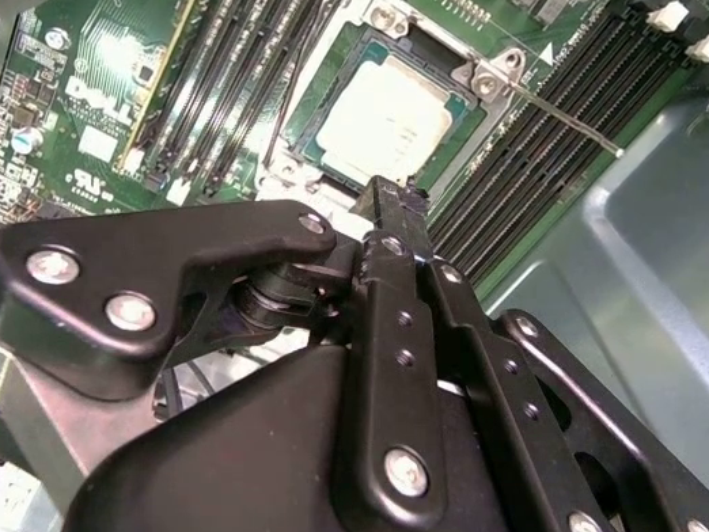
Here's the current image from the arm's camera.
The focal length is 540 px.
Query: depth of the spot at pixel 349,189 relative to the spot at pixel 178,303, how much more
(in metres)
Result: 0.149 meters, approximately.
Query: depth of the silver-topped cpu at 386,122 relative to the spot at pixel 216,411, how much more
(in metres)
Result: 0.136 meters, approximately.
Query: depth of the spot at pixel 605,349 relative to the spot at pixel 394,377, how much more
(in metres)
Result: 0.108 meters, approximately.
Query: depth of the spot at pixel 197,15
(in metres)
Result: 0.182 meters or so.
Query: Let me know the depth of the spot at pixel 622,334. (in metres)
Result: It's about 0.183 meters away.
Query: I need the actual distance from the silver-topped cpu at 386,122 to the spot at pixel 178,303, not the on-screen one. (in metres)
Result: Around 0.147 meters, point to point.
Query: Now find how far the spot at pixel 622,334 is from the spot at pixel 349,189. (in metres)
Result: Approximately 0.116 meters.
